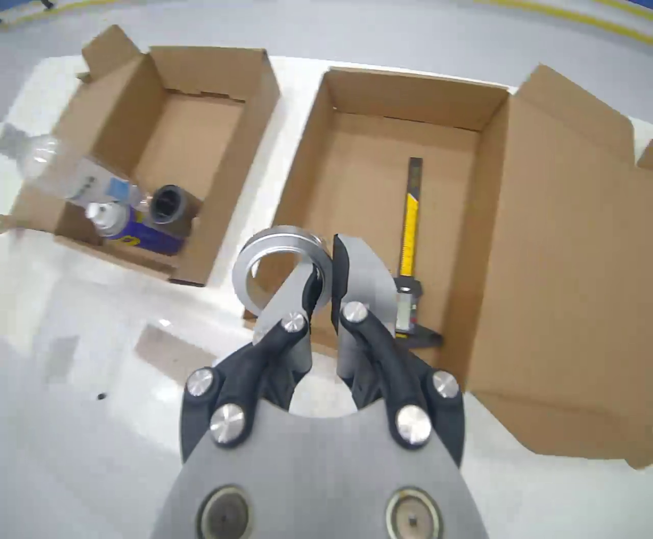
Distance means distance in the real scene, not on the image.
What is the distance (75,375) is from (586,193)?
693 millimetres

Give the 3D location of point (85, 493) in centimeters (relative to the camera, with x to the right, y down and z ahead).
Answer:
(-33.6, 32.5, 29.0)

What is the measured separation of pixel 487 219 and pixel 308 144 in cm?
21.5

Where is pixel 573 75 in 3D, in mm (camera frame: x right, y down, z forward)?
(1320, -983, 1154)

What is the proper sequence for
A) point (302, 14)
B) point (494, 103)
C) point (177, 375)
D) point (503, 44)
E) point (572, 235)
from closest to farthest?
point (572, 235) → point (494, 103) → point (177, 375) → point (503, 44) → point (302, 14)

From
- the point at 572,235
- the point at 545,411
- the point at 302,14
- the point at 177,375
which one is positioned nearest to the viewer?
the point at 545,411

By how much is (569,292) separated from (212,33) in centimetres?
231.5

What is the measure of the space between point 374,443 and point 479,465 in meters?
0.295

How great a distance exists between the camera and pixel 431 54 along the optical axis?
1292mm

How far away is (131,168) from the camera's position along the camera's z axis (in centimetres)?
37.8

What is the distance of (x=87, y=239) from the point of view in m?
0.345

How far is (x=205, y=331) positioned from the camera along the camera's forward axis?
1.024 ft

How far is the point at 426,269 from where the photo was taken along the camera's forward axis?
0.287 metres

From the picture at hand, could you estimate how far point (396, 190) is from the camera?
0.312 meters

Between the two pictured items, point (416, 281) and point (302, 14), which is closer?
point (416, 281)

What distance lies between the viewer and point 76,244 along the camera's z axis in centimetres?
29.0

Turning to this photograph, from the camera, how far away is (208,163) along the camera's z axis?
1.194 ft

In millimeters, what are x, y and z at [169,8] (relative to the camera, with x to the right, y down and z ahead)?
(-1235, -1984, 1725)

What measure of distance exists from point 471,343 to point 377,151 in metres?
0.256

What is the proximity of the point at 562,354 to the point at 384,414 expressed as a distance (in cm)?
25.4

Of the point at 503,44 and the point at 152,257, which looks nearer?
the point at 152,257

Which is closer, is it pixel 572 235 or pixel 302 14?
pixel 572 235

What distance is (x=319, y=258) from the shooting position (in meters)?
0.132
